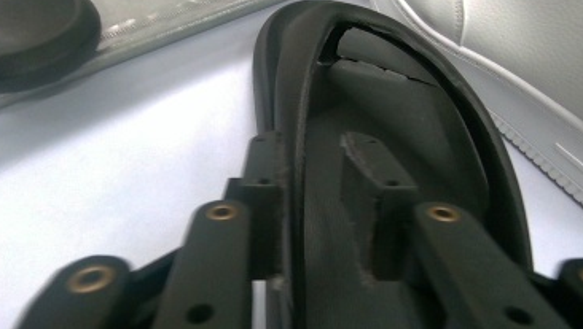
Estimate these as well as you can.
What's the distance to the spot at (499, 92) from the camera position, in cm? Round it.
20cm
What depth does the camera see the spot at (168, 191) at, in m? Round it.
0.17m
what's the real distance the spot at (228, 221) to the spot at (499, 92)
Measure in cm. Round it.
19cm
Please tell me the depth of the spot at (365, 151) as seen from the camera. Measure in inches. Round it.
4in
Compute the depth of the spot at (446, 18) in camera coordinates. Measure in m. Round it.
0.21m
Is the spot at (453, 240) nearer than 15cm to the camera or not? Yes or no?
yes
